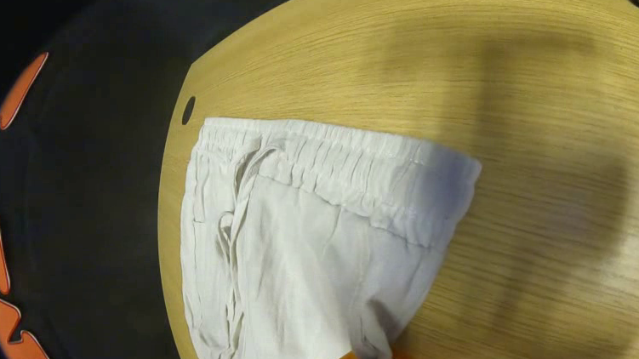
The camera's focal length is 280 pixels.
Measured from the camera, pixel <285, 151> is 188 millimetres away.
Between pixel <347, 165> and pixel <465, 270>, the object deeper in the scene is pixel <347, 165>.
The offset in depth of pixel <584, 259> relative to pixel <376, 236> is -64 millimetres.
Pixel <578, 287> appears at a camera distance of 61 millimetres.
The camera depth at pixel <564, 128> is 76 millimetres.
